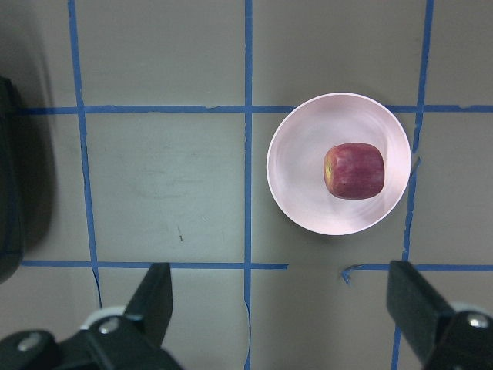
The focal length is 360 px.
After mirroring the image top-to-bottom, is the bowl at (327, 121) on the left or right side?
Answer:
right
If you stood in front of the camera looking at it, would the bowl at (327, 121) be on your left?
Answer:
yes
Would the apple have to move leftward in the picture to reach its centre?
Answer:
yes
Sideways bump of the apple with the gripper: leading edge is right or left, camera view?
Answer:
right
